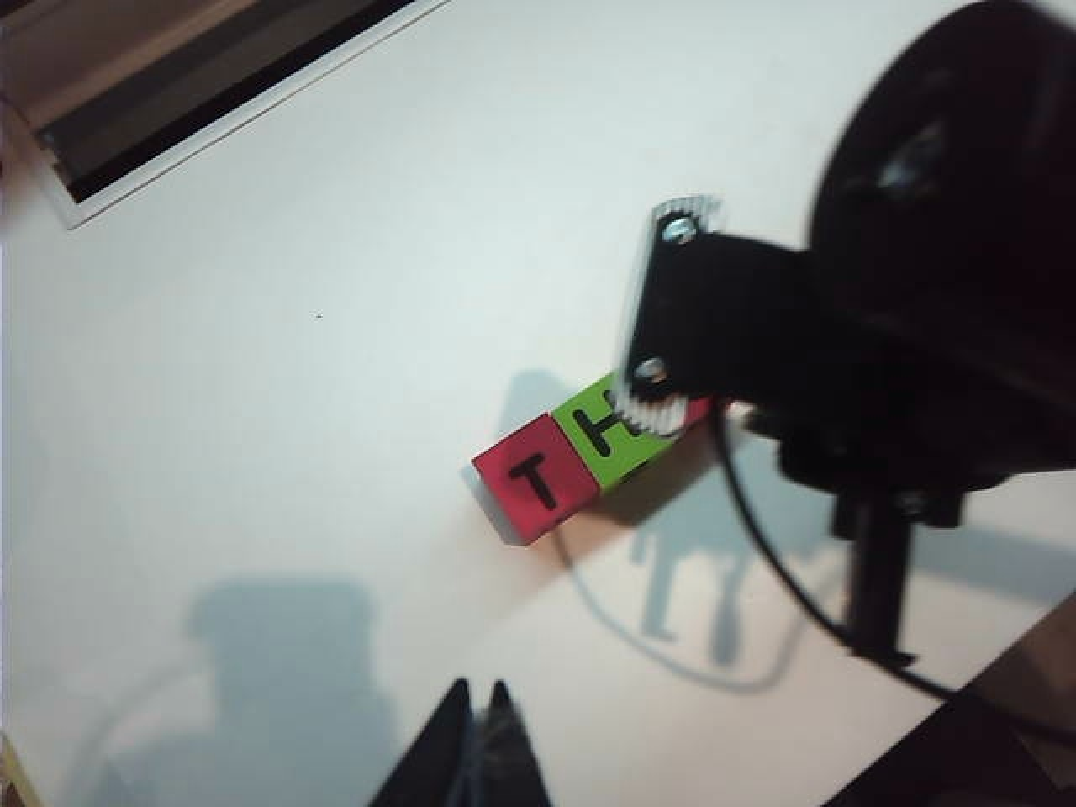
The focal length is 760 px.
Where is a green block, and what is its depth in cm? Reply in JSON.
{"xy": [611, 449], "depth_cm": 41.1}
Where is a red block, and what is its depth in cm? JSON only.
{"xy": [532, 471], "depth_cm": 40.9}
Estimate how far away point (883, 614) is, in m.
0.23
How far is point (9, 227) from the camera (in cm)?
51.2
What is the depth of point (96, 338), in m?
0.49
